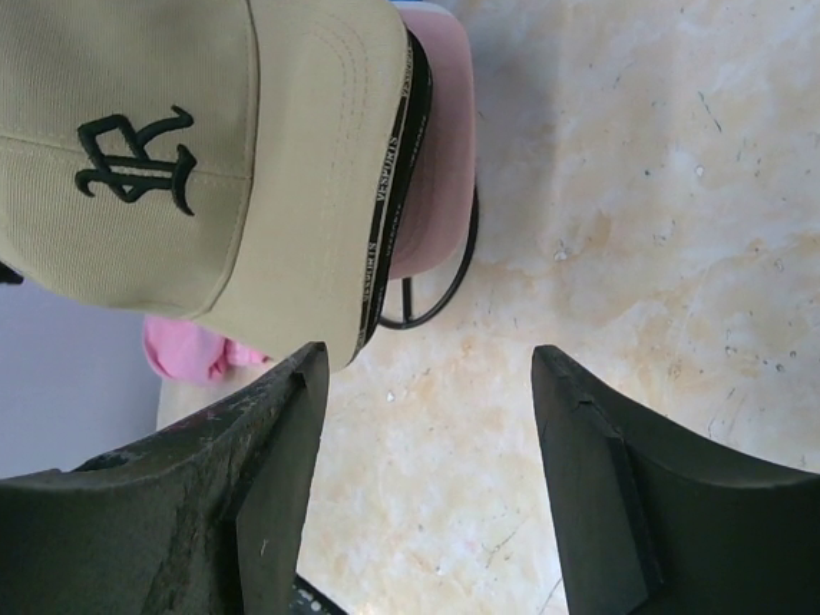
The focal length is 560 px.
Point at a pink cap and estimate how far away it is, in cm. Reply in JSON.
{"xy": [439, 142], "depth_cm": 23.5}
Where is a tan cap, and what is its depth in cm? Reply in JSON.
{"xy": [159, 142], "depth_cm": 21.9}
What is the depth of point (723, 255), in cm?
24.8
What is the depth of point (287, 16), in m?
0.236
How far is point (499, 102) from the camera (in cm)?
36.0
